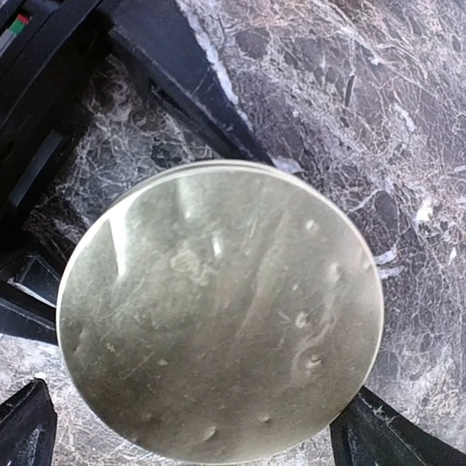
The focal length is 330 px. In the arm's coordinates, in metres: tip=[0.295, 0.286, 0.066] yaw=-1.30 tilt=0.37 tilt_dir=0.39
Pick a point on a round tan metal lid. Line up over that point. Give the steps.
Round tan metal lid: pixel (220, 300)
Where the gripper would land: (191, 402)
Gap right in the image ≈ 0.008 m
Gap up in the image ≈ 0.038 m
Image right, in the arm's axes = (cos(yaw), sin(yaw)) = (cos(-1.30), sin(-1.30)) = (0.267, -0.964)
Image up, in the arm's axes = (-sin(yaw), cos(yaw)) = (0.964, 0.267)
Move = gap right * image right + gap up * image up = 0.008 * (0.267, -0.964) + 0.038 * (0.964, 0.267) = (0.039, 0.002) m
New position = tip + move = (0.295, 0.286) + (0.039, 0.002) = (0.334, 0.288) m
Length of the move = sqrt(0.039^2 + 0.002^2) = 0.039 m
Already lined up (within 0.02 m)? 0.039 >= 0.02, so no
